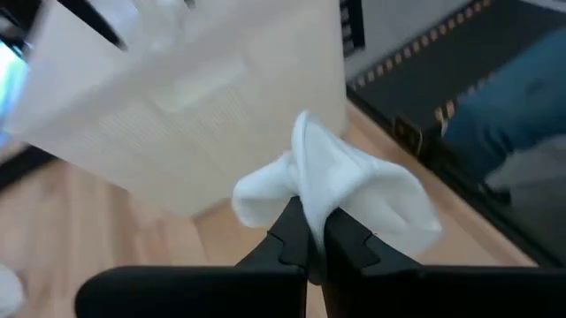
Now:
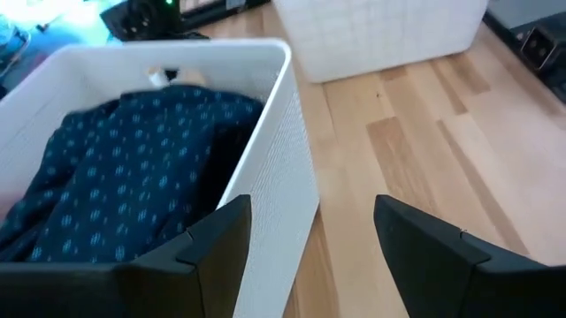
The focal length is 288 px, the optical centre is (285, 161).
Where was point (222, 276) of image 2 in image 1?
on the gripper
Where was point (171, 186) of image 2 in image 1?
out of view
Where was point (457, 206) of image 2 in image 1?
out of view
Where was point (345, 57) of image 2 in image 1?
[205, 191]
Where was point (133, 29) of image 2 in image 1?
out of view
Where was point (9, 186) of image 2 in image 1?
out of view
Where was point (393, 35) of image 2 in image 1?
[251, 154]
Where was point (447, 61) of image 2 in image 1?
hidden
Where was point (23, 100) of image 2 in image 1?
out of view
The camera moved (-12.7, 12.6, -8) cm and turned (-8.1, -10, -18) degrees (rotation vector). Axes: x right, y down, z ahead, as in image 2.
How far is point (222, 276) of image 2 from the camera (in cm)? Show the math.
Same point in image 1: it moves with the camera, so can't triangulate
Depth ≈ 7.6 cm
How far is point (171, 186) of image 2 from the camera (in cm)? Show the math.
Same point in image 1: out of view, so can't triangulate
Depth ≈ 13.6 cm
